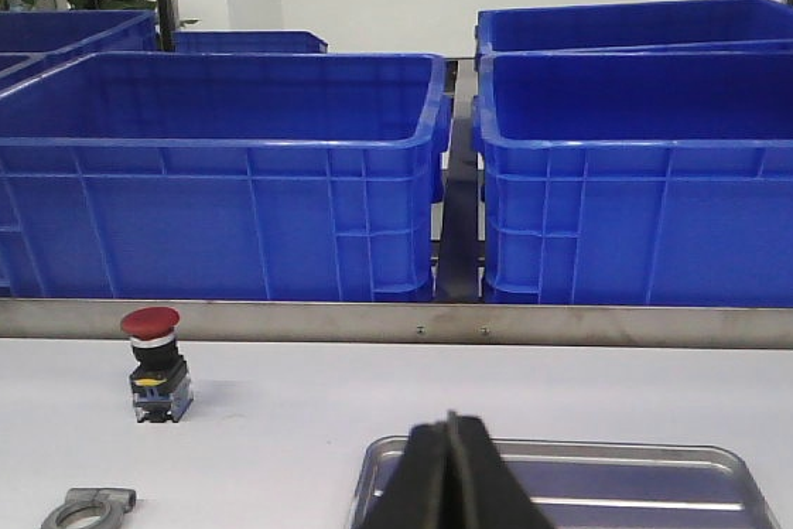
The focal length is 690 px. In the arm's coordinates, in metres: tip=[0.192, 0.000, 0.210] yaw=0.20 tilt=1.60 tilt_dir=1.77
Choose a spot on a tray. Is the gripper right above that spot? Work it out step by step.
Tray: at (673, 524)
Going straight down, the gripper lands: below the picture
Offset right in the picture: about 0.126 m
Offset up in the picture: about 0.230 m
Picture right, in the arm's axes = (cos(yaw), sin(yaw)) = (cos(0.20), sin(0.20)) = (0.980, 0.199)
Picture up, in the arm's axes = (-sin(yaw), cos(yaw)) = (-0.199, 0.980)
Move = offset right * picture right + offset up * picture up = 0.126 * (0.980, 0.199) + 0.230 * (-0.199, 0.980) = (0.078, 0.250) m
Goal = tip + move = (0.192, 0.000) + (0.078, 0.250) = (0.270, 0.250) m
Distance to move = sqrt(0.078^2 + 0.250^2) = 0.262 m
Lined up (within 0.02 m)? 0.262 >= 0.02, so no
